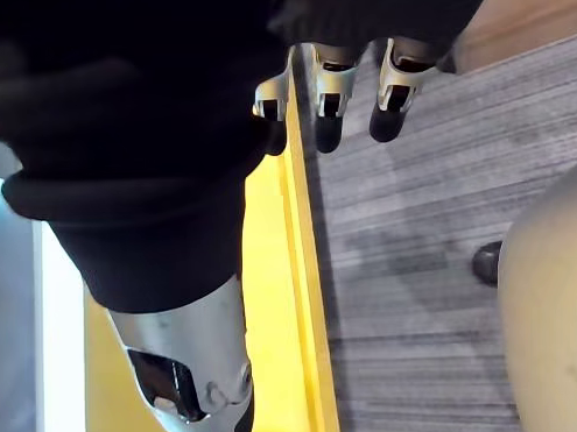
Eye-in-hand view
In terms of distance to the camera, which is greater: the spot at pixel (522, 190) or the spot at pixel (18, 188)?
The spot at pixel (522, 190)
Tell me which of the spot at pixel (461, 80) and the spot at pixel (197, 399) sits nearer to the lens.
The spot at pixel (197, 399)
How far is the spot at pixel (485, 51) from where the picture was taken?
0.543 m
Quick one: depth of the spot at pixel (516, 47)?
0.541 m
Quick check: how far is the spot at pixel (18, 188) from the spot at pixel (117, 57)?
0.030 m
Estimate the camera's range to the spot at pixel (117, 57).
0.046 m
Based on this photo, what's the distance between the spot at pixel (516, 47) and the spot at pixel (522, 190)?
0.210 m
